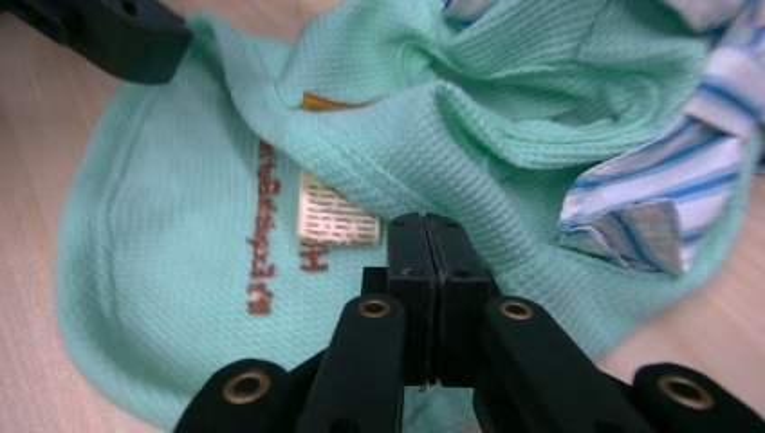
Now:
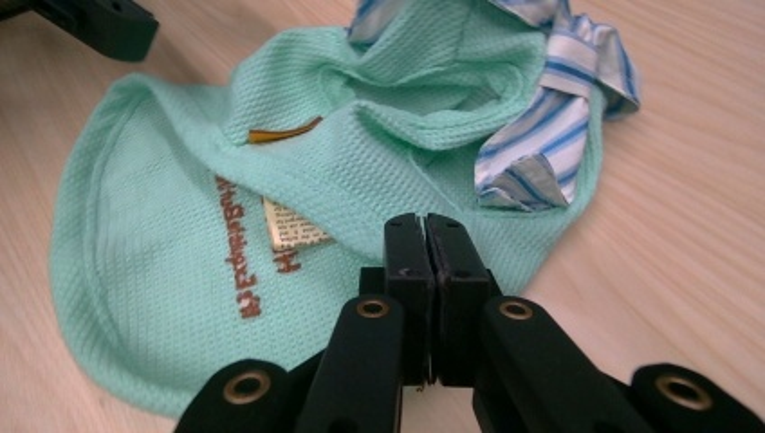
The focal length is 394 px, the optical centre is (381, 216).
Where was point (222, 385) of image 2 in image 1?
on the gripper
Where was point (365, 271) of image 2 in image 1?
on the gripper
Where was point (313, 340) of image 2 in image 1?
out of view
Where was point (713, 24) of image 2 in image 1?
out of view
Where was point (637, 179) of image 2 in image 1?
out of view
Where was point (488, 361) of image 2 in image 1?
on the gripper
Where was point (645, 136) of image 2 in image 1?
out of view
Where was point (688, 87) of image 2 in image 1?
out of view
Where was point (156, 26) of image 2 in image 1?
moved
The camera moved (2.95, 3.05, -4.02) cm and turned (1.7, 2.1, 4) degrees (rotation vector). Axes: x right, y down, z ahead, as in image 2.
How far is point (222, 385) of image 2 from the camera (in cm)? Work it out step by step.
In image 1: it moves with the camera, so can't triangulate
Estimated depth ~ 5.5 cm
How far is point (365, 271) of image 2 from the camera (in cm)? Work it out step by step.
In image 1: it moves with the camera, so can't triangulate
Estimated depth ~ 8.7 cm
